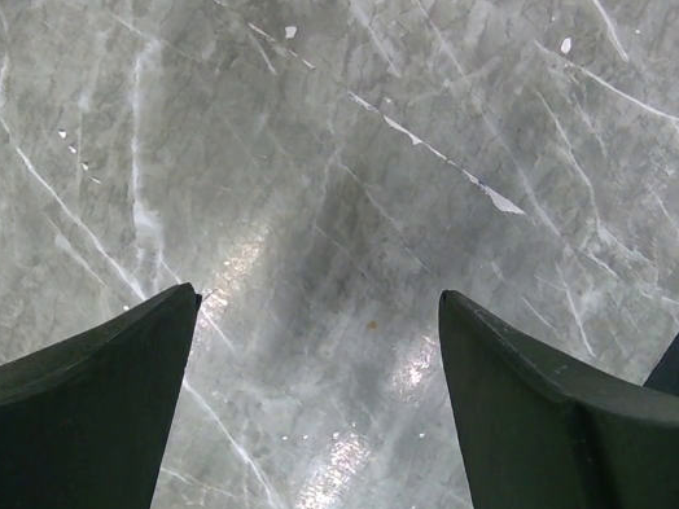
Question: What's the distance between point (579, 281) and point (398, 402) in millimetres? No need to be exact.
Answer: 113 mm.

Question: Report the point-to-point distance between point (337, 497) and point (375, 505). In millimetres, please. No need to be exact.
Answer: 20 mm.

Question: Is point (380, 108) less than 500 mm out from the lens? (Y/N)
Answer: Y.

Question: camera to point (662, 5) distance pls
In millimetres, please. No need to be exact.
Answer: 259 mm.

